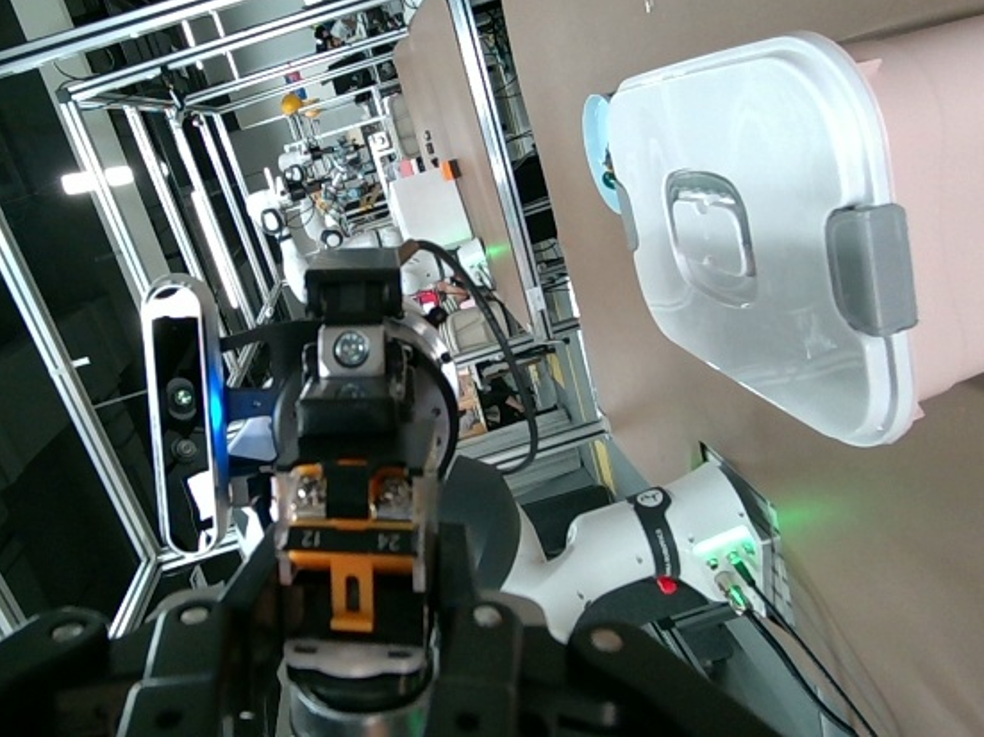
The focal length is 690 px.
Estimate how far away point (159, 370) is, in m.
0.259
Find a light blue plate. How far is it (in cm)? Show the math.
Pixel: (593, 116)
Endpoints: (592, 95), (604, 200)
Apparent size = √((604 - 592)² + (200 - 95)²) = 106 px
True size ≈ 17.0 cm
Distance from the camera = focal length · true size / apparent size = 690 · 17.0 / 106 = 110.7 cm
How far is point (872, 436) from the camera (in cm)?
38.1
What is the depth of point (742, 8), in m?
0.631
